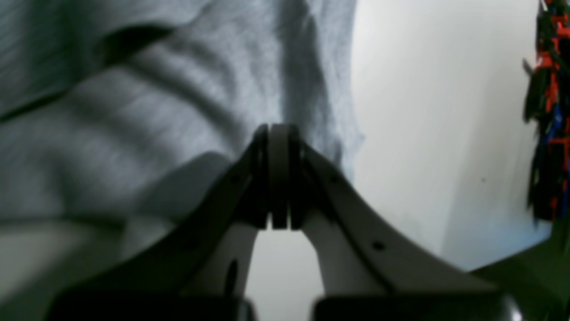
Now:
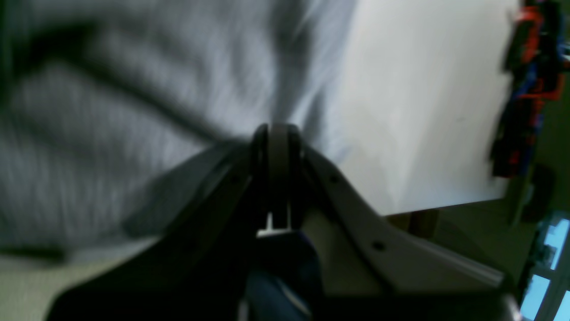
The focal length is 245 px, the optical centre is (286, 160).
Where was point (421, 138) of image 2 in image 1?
[438, 208]
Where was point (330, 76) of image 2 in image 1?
hidden
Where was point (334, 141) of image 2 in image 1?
hidden
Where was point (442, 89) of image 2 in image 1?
[457, 156]
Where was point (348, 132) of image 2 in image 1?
hidden
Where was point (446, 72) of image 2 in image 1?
[458, 141]
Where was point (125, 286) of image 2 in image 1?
on the gripper
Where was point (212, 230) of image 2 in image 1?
on the gripper
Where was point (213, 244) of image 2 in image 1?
on the gripper
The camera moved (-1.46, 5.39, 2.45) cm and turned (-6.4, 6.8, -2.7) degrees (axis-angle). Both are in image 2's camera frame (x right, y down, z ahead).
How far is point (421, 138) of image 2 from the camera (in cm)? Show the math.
Same point in image 1: (438, 208)
Lens distortion: small
With the camera's turn undone = (438, 208) rotated by (6.4, -6.8, 2.7) degrees = (397, 184)
Disparity in y = 184 - 138 = 46 px
Pixels from centre = 184 - 160 = 24 px
Depth = (focal length * move down - pixels from centre * move ahead) / disparity = (245 * 5.39 - 24 * 2.45) / 46 = (1320.55 - 58.8) / 46 = 1261.75 / 46 = 27.4 cm
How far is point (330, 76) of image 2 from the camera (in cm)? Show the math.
Same point in image 1: hidden, so can't triangulate
Depth by eye: about 15.4 cm
